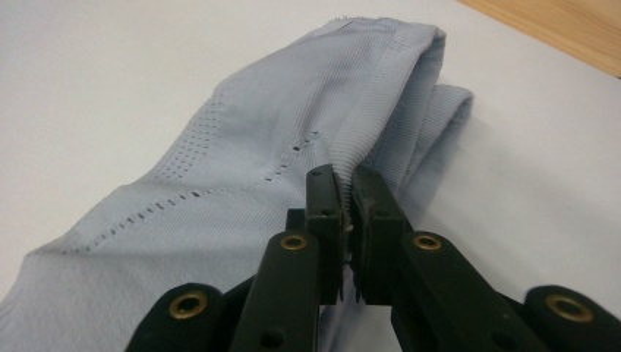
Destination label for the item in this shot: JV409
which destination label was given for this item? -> JV409
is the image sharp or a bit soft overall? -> A bit soft
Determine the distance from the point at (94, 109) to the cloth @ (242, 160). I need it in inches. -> 5.0
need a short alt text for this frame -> A black robot gripper pinches a pale blue-grey knitted fabric on a white surface.
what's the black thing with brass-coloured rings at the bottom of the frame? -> It's the gripper, with its two black jaws.
